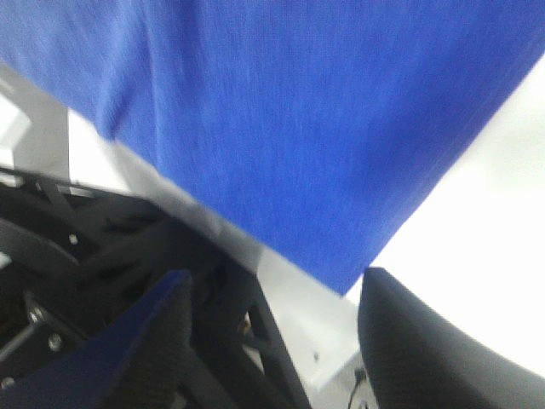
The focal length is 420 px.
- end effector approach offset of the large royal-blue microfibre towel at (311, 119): 7 centimeters
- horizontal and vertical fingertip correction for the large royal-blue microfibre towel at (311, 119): 2 centimeters to the right and 4 centimeters up
